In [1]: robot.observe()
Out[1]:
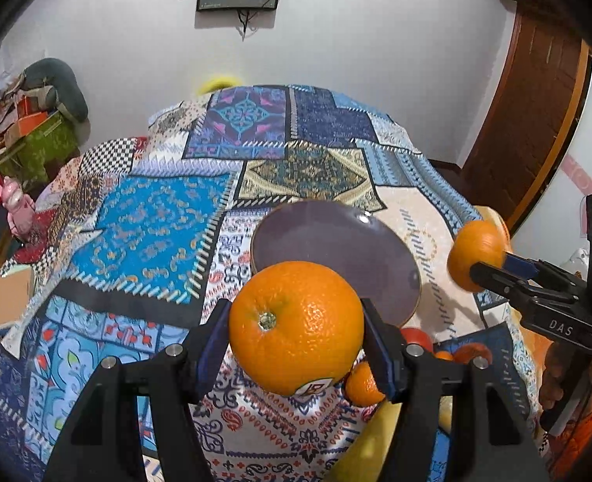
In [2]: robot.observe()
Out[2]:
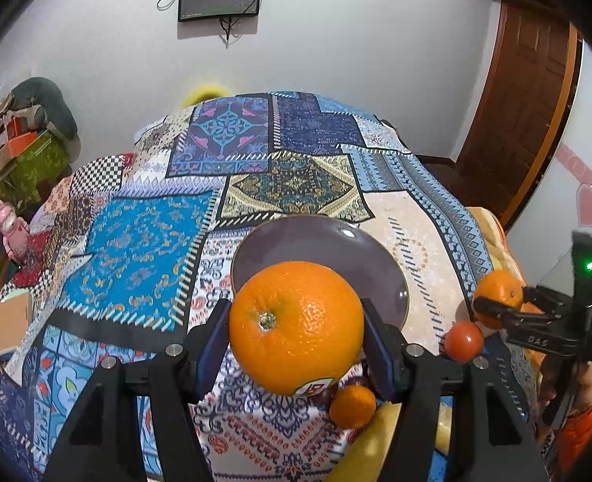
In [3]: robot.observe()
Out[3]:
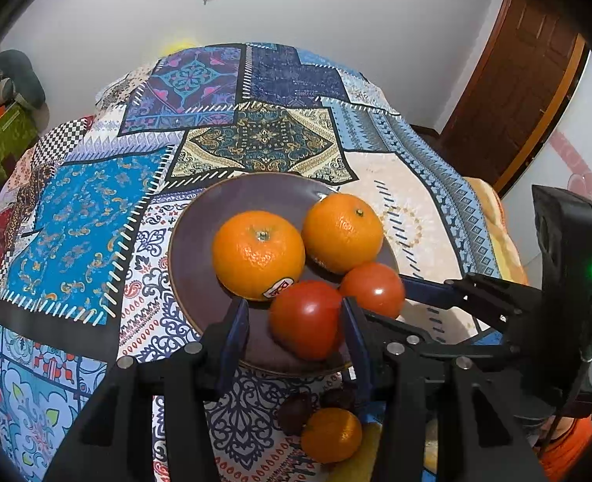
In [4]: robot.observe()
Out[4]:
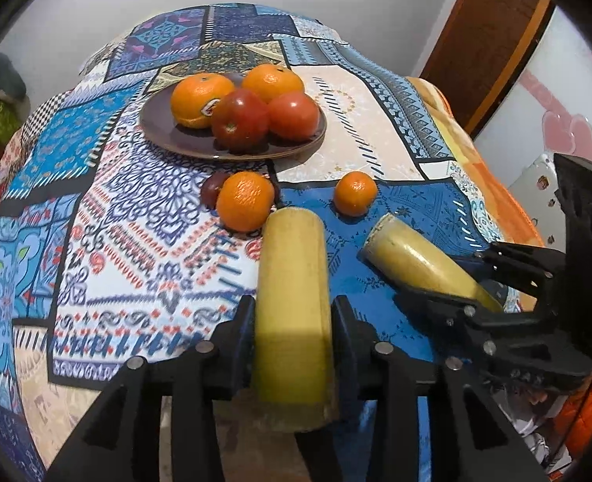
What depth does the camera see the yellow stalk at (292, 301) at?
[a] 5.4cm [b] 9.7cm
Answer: [b] 9.7cm
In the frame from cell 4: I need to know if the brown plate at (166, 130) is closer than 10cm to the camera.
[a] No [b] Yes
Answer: [a] No
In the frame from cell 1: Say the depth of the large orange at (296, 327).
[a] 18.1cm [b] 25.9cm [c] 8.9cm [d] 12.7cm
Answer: [c] 8.9cm
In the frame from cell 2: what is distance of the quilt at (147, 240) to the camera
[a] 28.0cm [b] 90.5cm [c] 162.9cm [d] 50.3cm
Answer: [a] 28.0cm
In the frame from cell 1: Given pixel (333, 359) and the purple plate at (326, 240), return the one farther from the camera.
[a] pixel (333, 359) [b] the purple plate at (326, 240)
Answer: [b] the purple plate at (326, 240)
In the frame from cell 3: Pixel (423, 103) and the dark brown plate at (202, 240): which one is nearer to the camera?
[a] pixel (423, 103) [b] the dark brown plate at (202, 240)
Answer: [b] the dark brown plate at (202, 240)
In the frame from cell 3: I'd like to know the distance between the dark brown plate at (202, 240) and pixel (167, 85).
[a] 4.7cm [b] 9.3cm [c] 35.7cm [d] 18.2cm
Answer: [c] 35.7cm
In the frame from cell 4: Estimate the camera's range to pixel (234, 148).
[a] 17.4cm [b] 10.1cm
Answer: [a] 17.4cm
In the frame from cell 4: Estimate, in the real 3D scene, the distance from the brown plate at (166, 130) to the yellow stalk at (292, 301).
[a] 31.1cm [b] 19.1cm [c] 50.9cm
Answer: [b] 19.1cm
